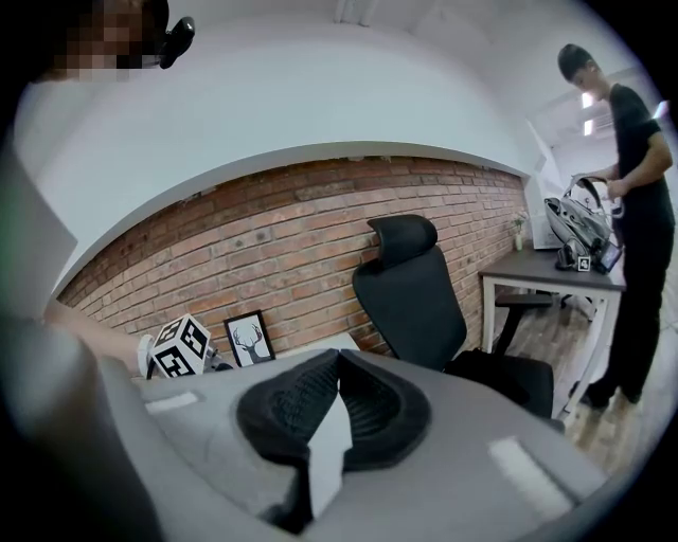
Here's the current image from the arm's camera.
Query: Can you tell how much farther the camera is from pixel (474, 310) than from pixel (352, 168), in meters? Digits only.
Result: 0.214
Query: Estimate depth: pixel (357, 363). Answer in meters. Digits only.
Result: 0.085
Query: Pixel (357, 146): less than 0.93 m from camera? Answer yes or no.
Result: yes
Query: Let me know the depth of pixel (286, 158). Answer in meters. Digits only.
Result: 0.468
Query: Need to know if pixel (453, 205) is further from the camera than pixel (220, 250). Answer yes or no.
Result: yes
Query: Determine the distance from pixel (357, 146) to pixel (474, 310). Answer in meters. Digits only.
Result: 1.111
